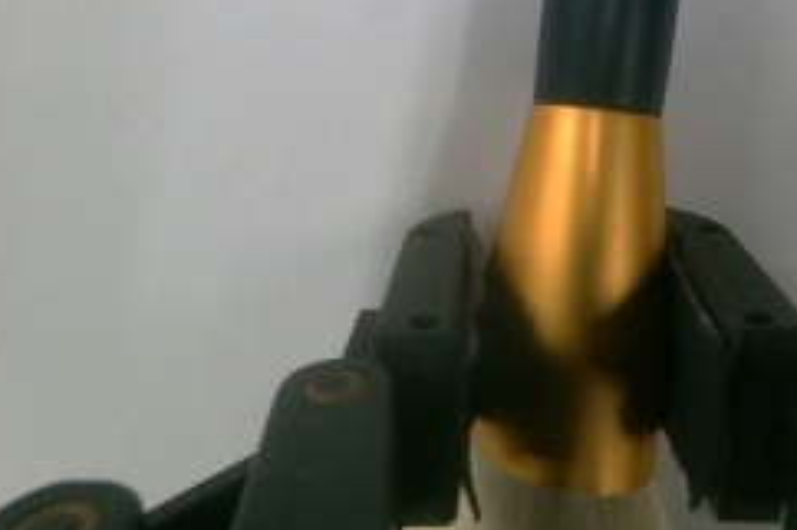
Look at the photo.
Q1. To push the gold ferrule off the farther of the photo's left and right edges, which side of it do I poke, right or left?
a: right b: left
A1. a

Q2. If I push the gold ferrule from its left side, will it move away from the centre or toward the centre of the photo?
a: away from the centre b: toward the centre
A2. a

